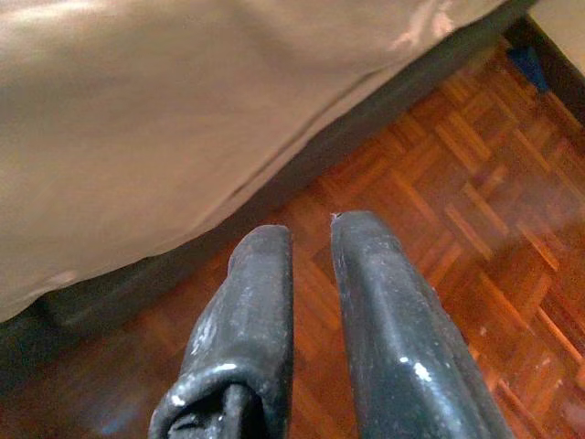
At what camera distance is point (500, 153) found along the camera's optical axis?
36.12 inches

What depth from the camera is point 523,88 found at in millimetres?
1022

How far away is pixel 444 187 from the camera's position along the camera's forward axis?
2.806 feet

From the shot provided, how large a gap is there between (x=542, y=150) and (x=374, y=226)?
1.114 m

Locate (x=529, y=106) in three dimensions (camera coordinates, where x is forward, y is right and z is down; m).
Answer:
(1.005, 0.664, -0.305)

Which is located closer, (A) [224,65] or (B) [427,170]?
(A) [224,65]

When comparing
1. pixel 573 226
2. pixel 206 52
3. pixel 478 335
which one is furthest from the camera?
pixel 573 226

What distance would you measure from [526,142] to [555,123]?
15.4 centimetres

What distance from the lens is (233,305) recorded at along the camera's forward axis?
0.201 ft

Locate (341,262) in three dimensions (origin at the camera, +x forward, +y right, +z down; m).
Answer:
(0.082, 0.011, 0.010)

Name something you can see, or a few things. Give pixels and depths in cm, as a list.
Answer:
- parquet floor (474, 184): 87.7 cm

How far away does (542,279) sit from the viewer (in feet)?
2.829

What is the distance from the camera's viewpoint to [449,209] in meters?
0.844

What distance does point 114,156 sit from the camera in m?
0.156

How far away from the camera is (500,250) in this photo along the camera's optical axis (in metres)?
0.851

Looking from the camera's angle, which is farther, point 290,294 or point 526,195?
point 526,195

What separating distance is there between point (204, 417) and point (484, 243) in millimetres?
915

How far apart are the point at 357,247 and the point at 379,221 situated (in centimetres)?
1.7
